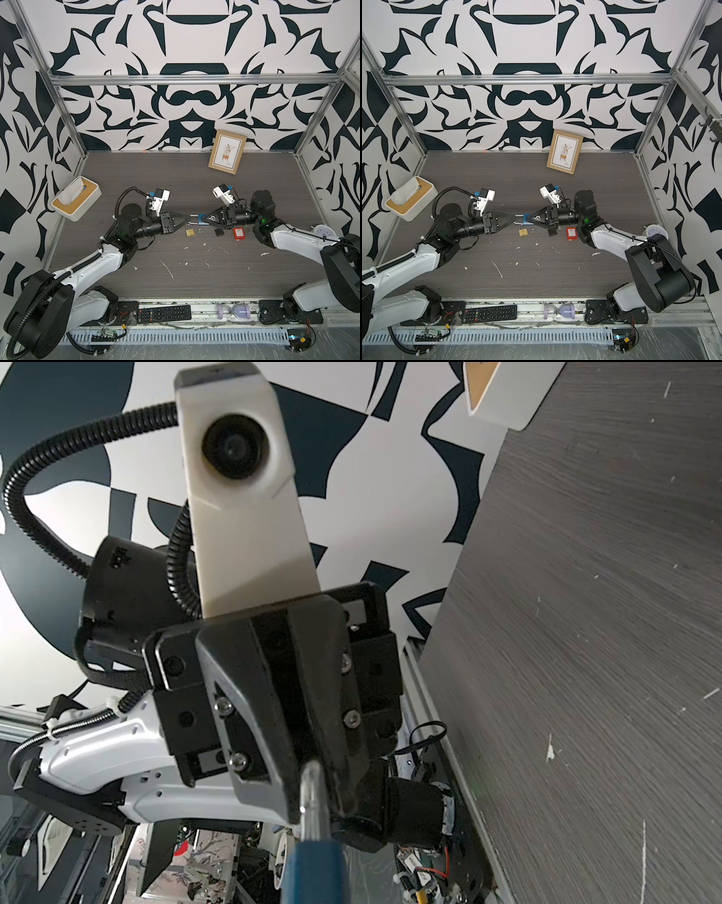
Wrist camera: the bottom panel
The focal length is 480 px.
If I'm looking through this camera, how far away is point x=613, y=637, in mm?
The depth is 348mm.
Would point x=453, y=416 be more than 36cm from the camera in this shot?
yes
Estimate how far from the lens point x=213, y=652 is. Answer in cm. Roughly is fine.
Close to 16cm.
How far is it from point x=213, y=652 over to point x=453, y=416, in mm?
~583mm
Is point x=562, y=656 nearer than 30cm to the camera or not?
no
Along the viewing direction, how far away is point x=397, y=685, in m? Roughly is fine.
Approximately 0.21m.
